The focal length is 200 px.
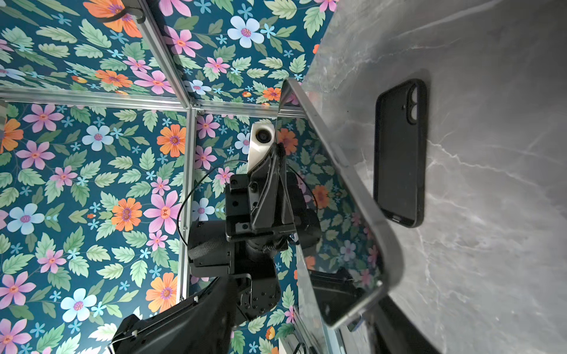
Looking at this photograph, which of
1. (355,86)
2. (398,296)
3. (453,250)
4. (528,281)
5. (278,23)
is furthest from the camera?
(278,23)

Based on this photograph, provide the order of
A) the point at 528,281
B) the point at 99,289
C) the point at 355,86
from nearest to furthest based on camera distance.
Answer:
the point at 528,281 → the point at 355,86 → the point at 99,289

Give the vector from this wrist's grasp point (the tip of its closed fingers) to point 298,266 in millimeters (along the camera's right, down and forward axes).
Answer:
(12, 280, 640)

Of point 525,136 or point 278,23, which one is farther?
point 278,23

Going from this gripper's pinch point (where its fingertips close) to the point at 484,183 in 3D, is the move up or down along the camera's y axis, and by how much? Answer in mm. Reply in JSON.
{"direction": "up", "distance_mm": 41}

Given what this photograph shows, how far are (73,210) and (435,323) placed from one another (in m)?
1.005

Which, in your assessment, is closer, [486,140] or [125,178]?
[486,140]

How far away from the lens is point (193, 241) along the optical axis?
25.2 cm

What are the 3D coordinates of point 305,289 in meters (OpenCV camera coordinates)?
(0.032, 0.357, 0.639)

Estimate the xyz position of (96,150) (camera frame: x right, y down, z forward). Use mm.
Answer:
(-717, -71, 710)

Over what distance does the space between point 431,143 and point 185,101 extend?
803 millimetres

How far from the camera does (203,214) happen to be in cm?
78.0

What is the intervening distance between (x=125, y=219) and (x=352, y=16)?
889 millimetres

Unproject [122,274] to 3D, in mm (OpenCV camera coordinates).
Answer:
(-592, 331, 676)

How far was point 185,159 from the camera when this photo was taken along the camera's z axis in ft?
2.487

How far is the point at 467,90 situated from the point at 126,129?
0.972 metres

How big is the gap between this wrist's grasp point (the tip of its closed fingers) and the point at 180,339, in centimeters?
4.9

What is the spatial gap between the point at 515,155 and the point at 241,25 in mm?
550

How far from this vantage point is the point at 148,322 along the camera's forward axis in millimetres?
307

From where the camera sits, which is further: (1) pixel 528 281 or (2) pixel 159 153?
(2) pixel 159 153

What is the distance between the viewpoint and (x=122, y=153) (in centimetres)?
72.8

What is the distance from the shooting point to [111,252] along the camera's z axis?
0.676 meters

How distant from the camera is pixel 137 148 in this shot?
2.437 ft

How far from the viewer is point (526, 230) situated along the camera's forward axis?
0.133m

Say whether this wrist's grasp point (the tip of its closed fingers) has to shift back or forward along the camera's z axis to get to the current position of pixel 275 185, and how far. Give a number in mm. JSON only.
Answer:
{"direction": "forward", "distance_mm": 102}

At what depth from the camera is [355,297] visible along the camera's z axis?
0.262ft

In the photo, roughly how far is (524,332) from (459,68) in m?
0.193
